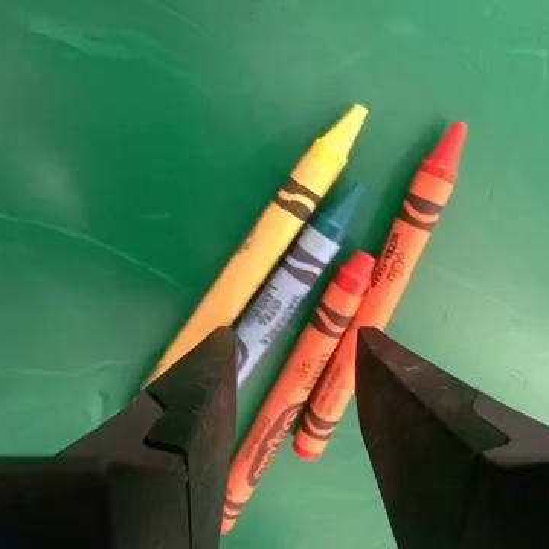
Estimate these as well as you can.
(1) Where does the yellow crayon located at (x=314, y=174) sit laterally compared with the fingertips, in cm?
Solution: I'd say 0.2 cm to the right.
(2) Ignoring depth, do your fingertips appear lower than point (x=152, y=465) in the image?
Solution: No.
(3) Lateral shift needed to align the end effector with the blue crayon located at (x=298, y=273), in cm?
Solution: From here, 0.1 cm to the left.
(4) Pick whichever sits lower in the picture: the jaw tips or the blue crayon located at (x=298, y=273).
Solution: In the picture, the jaw tips appear lower than the blue crayon located at (x=298, y=273).
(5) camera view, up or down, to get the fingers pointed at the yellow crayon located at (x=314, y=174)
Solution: Needs to go up.
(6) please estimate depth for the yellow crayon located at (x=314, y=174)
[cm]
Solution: The depth is 10.8 cm.
